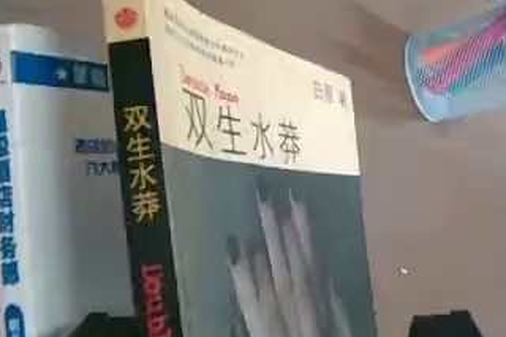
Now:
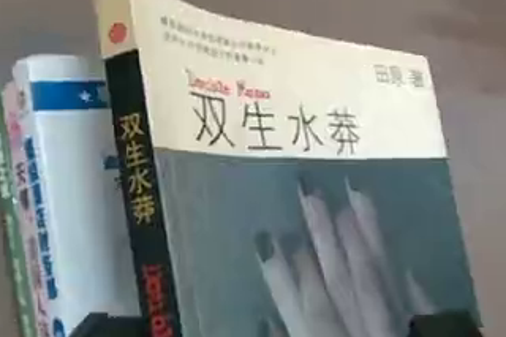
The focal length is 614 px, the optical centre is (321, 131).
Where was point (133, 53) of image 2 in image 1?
[143, 41]
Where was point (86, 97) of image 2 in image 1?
[61, 75]
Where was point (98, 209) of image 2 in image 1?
[67, 193]
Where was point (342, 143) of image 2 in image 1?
[287, 153]
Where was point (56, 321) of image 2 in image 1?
[10, 309]
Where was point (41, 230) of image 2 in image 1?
[4, 210]
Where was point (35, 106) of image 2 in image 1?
[14, 78]
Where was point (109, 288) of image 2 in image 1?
[72, 276]
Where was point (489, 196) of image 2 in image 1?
[372, 216]
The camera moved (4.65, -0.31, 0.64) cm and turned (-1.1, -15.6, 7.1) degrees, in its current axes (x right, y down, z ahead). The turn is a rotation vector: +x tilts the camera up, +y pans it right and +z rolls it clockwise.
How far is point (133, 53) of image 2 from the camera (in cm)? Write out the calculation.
Same point in image 1: (143, 41)
Lens distortion: small
Corrected for the turn = (143, 41) rotated by (1.1, 15.6, -7.1) degrees = (304, 45)
Shift in x = 304 - 133 = 171 px
Pixels from centre = 304 - 321 = -17 px
Depth = (focal length * move right - pixels from centre * move ahead) / shift = (614 * 4.65 - (-17) * 0.64) / 171 = (2855.1 - (-10.88)) / 171 = 2865.98 / 171 = 16.8 cm
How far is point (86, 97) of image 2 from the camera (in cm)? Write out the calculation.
Same point in image 1: (61, 75)
Lens distortion: small
Corrected for the turn = (61, 75) rotated by (1.1, 15.6, -7.1) degrees = (236, 88)
Shift in x = 236 - 86 = 150 px
Pixels from centre = 236 - 321 = -85 px
Depth = (focal length * move right - pixels from centre * move ahead) / shift = (614 * 4.65 - (-85) * 0.64) / 150 = (2855.1 - (-54.4)) / 150 = 2909.5 / 150 = 19.4 cm
